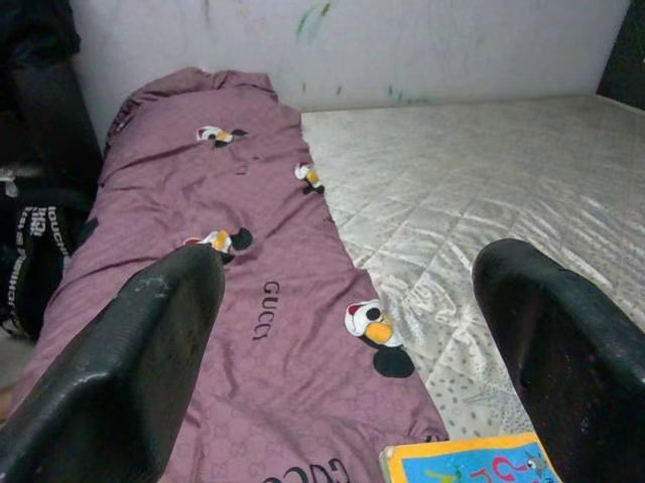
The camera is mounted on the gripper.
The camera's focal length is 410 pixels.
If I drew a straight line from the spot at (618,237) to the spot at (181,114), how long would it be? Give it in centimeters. Looks like 105.3cm.
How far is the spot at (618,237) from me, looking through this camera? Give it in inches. Around 30.8in.
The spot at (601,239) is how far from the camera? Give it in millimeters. Close to 775mm.
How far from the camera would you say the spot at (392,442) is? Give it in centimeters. Maybe 42.6cm.
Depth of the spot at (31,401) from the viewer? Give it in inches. 2.2in, roughly.
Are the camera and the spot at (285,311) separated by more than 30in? no
